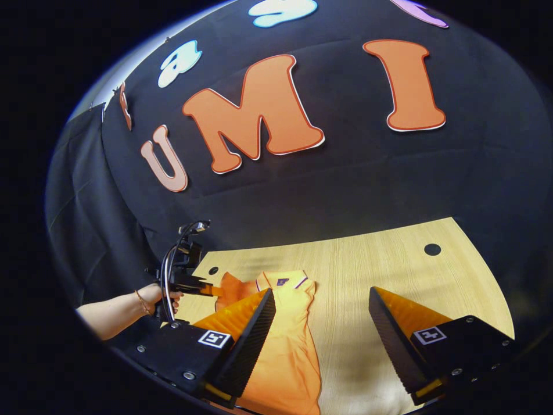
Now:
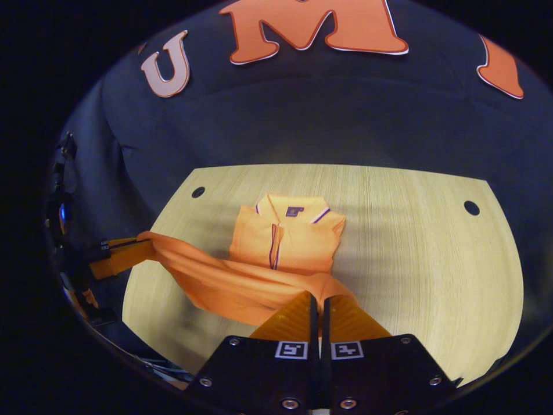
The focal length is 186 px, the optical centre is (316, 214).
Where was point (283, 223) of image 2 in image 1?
[275, 290]
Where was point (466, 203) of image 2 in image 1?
[427, 247]
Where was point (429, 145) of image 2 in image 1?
[378, 208]
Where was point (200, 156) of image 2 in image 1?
[212, 242]
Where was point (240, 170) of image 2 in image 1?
[244, 252]
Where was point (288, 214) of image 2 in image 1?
[278, 283]
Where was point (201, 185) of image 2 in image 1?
[215, 265]
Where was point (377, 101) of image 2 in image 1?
[321, 189]
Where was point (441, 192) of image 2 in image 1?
[402, 244]
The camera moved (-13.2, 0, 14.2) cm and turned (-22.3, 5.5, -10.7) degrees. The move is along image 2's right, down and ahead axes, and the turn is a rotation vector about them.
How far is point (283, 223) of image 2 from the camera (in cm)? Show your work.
In image 1: (275, 290)
Lens distortion: too large to triangulate
Depth by eye ≈ 40.5 cm
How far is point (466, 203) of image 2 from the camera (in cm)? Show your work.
In image 1: (427, 247)
Lens distortion: too large to triangulate
Depth by eye ≈ 38.7 cm
